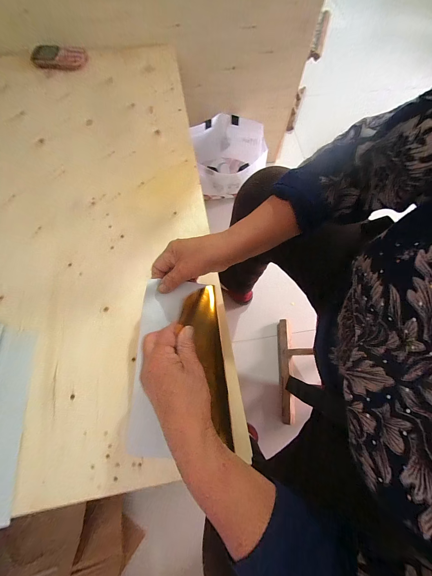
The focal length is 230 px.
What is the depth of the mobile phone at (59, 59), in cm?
58.9
